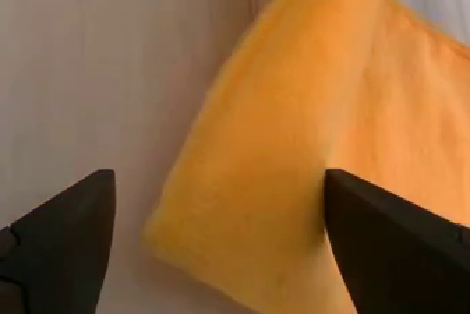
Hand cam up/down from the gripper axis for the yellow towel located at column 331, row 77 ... up
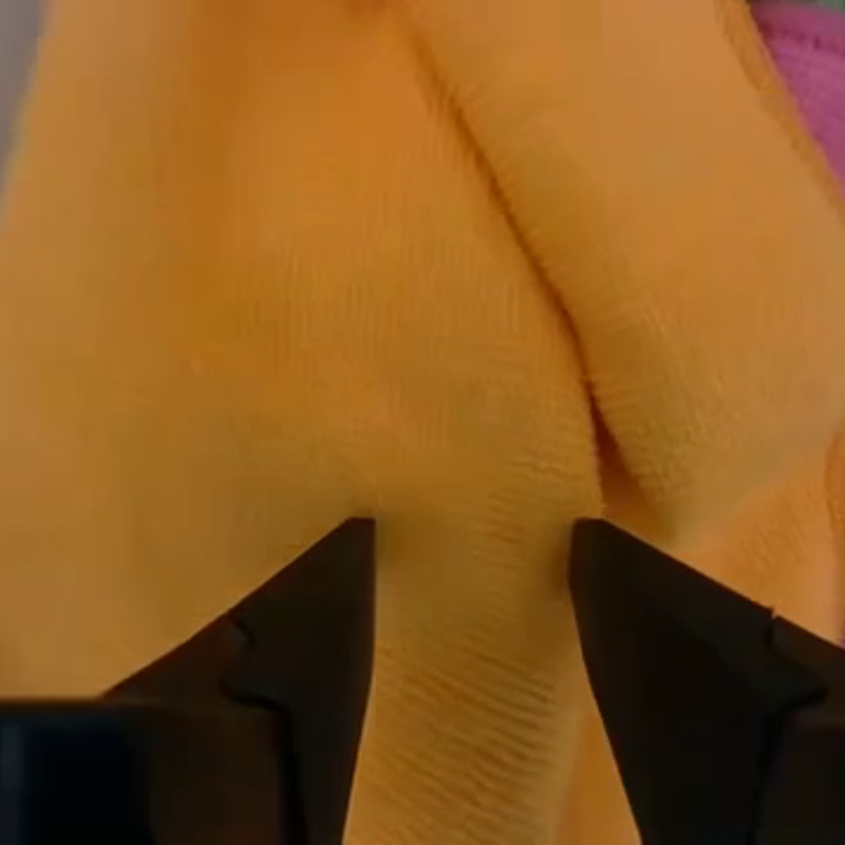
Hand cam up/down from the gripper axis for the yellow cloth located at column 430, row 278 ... up
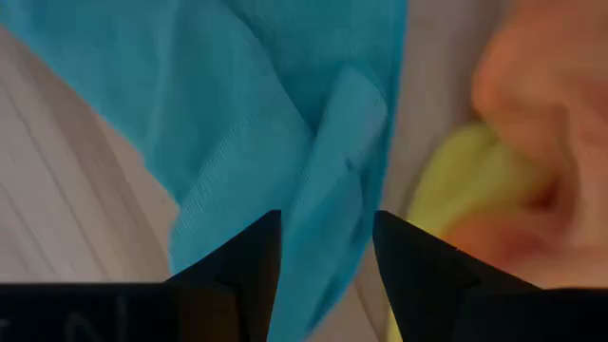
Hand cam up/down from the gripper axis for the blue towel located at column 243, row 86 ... up
